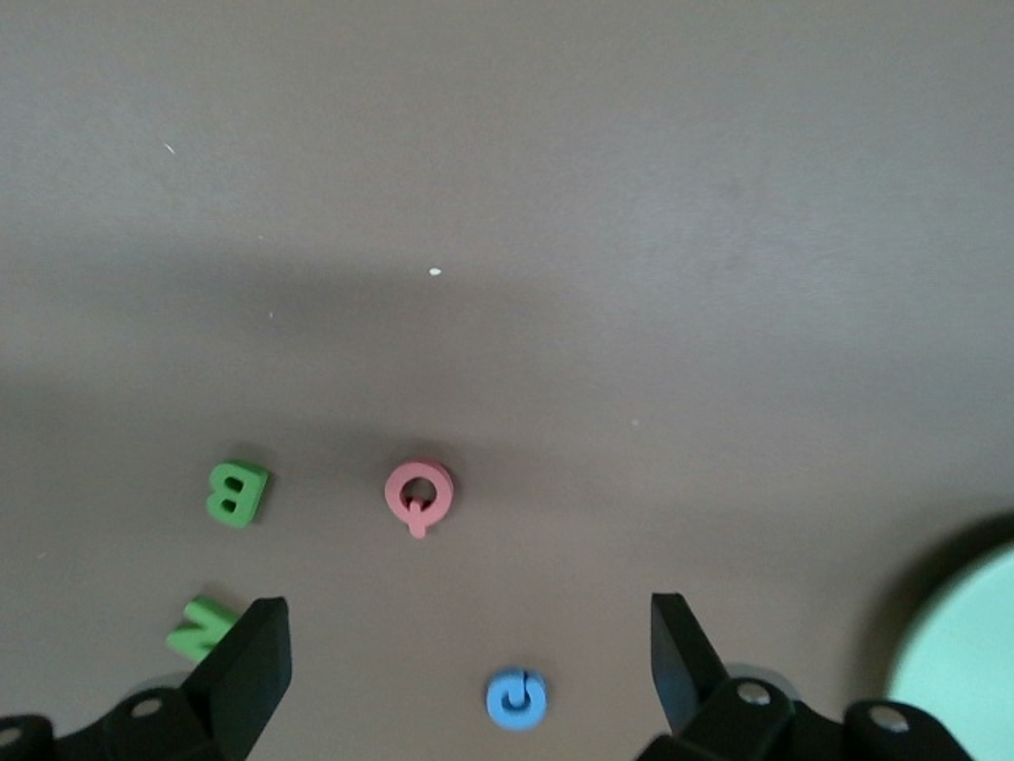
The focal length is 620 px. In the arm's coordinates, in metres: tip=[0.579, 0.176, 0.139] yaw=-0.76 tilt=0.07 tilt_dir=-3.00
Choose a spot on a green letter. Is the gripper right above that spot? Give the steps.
Green letter: at (238, 482)
Spot straight below the gripper: (499, 454)
Error right in the image: about -0.131 m
Error up in the image: about -0.014 m
Image right, in the arm's axes = (cos(yaw), sin(yaw)) = (cos(-0.76), sin(-0.76)) = (0.725, -0.689)
Image up, in the arm's axes = (-sin(yaw), cos(yaw)) = (0.689, 0.725)
Move = error right * image right + error up * image up = -0.131 * (0.725, -0.689) + (-0.014) * (0.689, 0.725) = (-0.105, 0.080) m
Target = tip + move = (0.579, 0.176) + (-0.105, 0.080) = (0.474, 0.256) m
Length of the move = sqrt((-0.105)^2 + 0.080^2) = 0.132 m
Lined up (within 0.02 m)? 0.132 >= 0.02, so no
